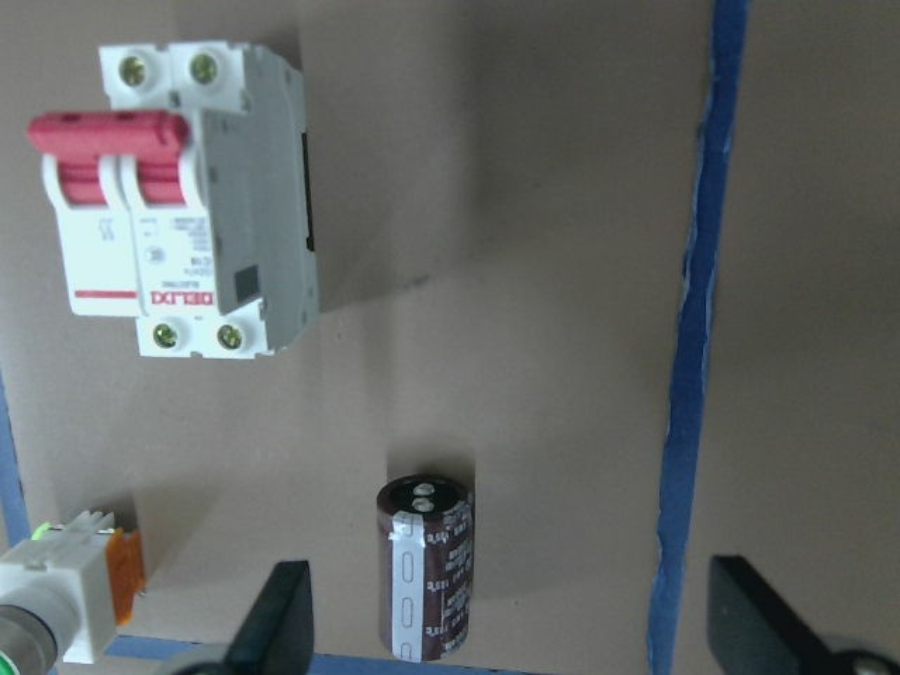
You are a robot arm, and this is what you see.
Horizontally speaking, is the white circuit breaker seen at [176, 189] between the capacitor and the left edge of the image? yes
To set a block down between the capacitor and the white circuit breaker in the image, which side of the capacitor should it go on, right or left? left
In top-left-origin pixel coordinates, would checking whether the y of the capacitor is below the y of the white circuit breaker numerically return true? no
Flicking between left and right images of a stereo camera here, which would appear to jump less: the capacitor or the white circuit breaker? the capacitor
